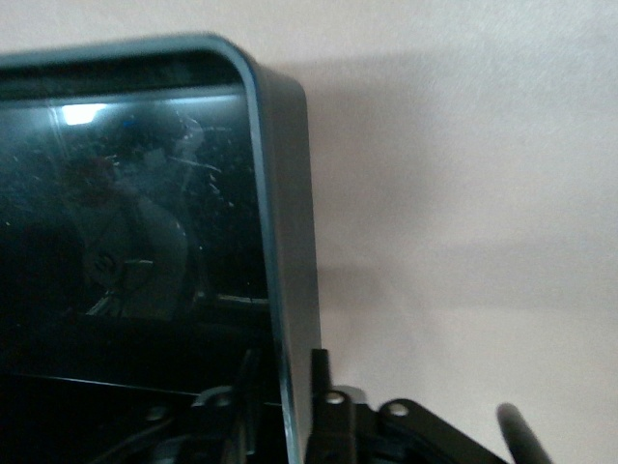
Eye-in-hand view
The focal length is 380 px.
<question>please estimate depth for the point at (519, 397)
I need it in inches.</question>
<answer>9.1 inches</answer>
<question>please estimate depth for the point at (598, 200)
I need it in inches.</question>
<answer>7.1 inches</answer>
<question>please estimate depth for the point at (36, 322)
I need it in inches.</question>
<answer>10.3 inches</answer>
